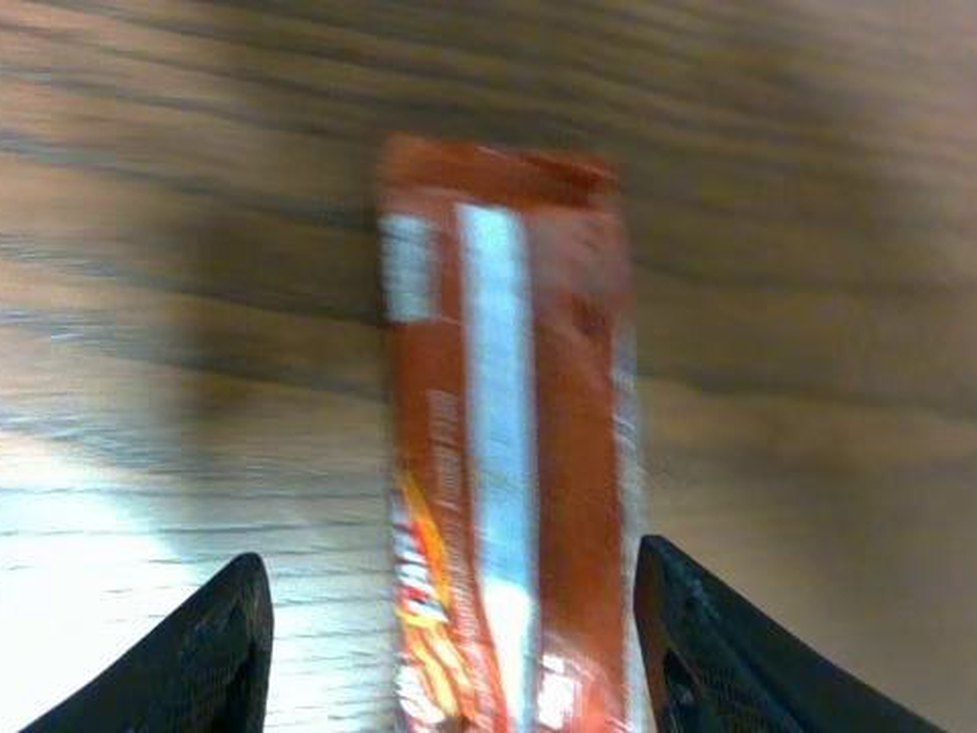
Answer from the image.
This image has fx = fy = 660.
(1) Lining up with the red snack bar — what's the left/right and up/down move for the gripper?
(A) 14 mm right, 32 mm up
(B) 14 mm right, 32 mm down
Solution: (A)
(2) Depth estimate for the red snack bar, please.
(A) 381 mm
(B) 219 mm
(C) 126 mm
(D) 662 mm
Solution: (C)
